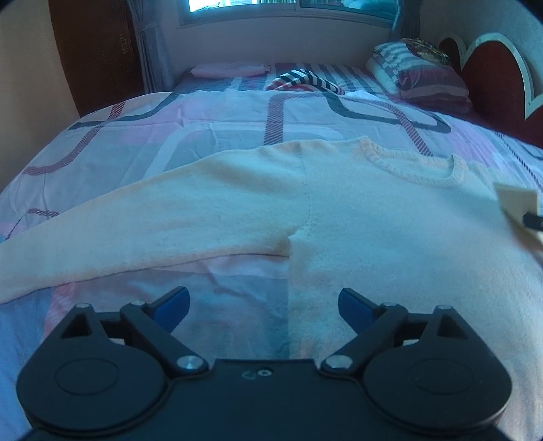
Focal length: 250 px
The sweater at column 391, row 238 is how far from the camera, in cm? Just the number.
20.6

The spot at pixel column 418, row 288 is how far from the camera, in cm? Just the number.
17.1

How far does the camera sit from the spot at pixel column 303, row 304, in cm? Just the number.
16.9

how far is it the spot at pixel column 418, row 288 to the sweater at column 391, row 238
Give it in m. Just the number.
0.053

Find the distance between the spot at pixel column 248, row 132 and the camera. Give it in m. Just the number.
0.340

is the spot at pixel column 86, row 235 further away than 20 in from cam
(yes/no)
No

